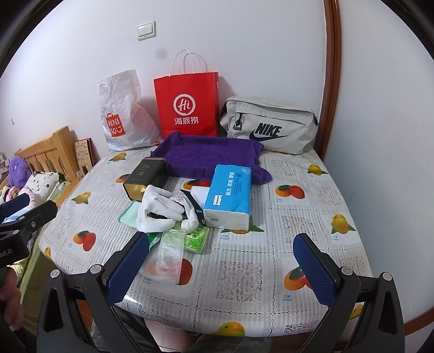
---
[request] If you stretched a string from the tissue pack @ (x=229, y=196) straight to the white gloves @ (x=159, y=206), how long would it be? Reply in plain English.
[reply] Looks like 13.9 centimetres.
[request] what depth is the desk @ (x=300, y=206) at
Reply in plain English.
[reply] Estimated at 37.9 centimetres.
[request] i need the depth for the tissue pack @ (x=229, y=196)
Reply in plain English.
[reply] I'd estimate 33.7 centimetres.
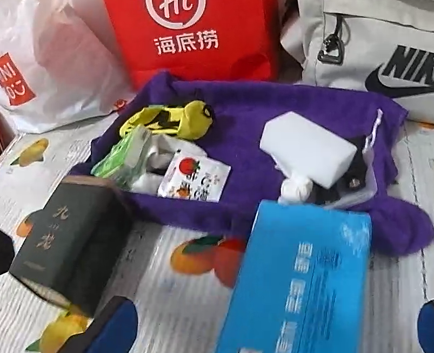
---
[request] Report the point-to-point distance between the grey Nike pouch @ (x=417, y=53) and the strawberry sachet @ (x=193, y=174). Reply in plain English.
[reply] Around 29.3 centimetres.
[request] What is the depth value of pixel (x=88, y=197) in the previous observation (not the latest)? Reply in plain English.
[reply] Approximately 42.7 centimetres.
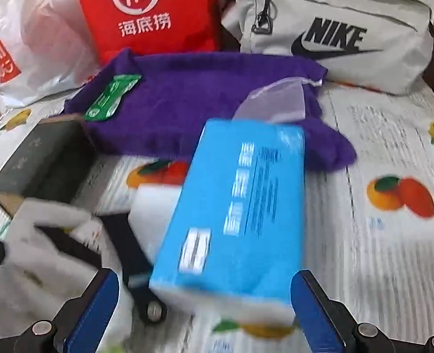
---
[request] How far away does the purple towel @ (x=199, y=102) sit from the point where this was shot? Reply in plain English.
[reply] It's about 36.7 centimetres away.
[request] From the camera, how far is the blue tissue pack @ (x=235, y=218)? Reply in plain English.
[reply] Depth: 16.8 centimetres.
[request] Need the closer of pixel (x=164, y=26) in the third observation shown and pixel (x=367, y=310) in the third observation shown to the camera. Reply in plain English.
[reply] It looks like pixel (x=367, y=310) in the third observation shown is nearer.
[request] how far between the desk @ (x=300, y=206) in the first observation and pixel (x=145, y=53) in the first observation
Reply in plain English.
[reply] 84.6 centimetres or so.
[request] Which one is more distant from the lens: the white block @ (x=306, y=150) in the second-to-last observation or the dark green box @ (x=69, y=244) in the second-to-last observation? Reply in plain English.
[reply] The white block, by depth.
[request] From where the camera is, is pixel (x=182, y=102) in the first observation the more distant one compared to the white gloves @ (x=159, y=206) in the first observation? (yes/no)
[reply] Yes.
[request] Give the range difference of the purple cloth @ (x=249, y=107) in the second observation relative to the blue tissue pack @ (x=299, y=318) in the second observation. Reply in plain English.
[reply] Something like 26.0 centimetres.
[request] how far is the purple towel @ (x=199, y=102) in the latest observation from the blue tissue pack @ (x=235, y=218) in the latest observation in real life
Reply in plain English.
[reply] It's about 23.9 centimetres.
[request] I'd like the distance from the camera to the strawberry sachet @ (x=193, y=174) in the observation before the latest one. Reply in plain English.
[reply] About 35.0 centimetres.
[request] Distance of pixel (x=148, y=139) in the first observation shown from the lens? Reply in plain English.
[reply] Its depth is about 64.5 centimetres.
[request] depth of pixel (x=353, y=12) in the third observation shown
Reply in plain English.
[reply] Depth: 32.2 centimetres.
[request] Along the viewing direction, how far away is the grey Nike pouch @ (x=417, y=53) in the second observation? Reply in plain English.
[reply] Close to 31.9 centimetres.
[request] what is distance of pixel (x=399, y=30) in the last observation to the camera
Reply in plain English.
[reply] I'd estimate 31.1 centimetres.
